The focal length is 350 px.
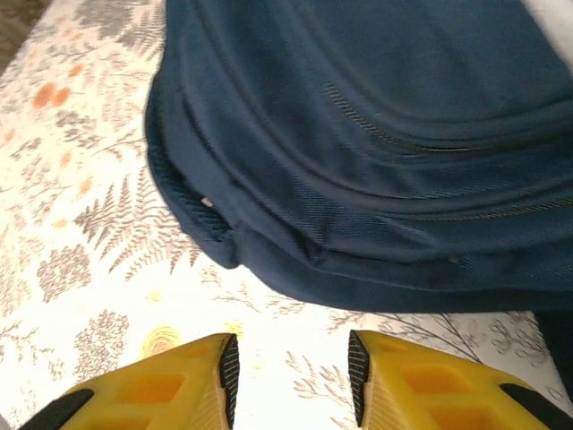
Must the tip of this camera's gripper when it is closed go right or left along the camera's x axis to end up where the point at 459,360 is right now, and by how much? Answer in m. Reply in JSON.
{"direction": "right", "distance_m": 0.034}

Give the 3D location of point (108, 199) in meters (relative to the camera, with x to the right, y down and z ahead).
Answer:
(-0.167, -0.014, 0.321)

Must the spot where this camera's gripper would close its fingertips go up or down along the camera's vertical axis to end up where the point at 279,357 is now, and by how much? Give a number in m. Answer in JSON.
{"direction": "down", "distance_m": 0.051}

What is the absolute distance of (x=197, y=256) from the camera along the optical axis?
0.851 feet

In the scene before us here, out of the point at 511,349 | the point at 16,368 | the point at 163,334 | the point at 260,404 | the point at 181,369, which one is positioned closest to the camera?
the point at 181,369

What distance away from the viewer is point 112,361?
25.7 centimetres

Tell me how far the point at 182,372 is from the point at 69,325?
27.5 cm

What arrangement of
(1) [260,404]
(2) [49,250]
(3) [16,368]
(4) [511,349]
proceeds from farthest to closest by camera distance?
(2) [49,250]
(3) [16,368]
(1) [260,404]
(4) [511,349]

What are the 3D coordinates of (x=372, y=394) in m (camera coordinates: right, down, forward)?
(0.018, 0.038, 0.074)

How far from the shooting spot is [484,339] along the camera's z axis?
6.81 inches

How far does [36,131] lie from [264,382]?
41.1 centimetres

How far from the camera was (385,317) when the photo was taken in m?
0.20

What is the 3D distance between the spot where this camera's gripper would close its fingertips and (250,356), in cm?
13.7

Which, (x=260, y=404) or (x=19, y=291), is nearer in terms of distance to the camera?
(x=260, y=404)

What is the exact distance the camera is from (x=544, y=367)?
0.16 meters

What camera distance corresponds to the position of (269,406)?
202mm

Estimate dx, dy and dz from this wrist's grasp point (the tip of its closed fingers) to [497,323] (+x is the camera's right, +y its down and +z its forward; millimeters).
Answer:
(103, 19, 80)

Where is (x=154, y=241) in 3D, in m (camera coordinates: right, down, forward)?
(-0.109, 0.022, 0.282)

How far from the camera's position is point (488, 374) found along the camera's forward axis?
6.7 cm

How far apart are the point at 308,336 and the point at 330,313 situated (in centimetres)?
1.9

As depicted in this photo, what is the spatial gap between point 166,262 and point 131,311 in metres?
0.05

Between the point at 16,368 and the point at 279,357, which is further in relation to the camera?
the point at 16,368

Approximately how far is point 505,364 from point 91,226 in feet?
1.08

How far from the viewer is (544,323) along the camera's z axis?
0.16 meters

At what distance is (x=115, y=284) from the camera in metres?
0.28

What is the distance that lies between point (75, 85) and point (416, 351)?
483 millimetres

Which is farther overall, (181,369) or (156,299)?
(156,299)
